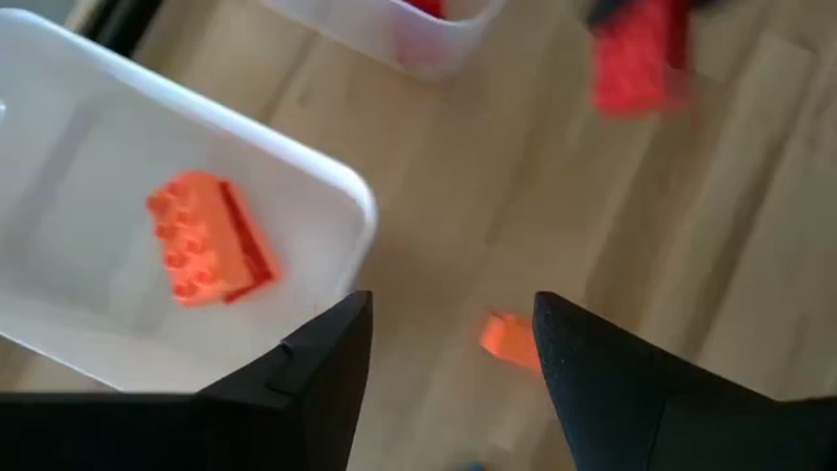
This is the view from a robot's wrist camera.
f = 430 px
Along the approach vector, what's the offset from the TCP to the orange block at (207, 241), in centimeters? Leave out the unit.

9.7

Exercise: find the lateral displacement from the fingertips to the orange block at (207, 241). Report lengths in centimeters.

11.5 left

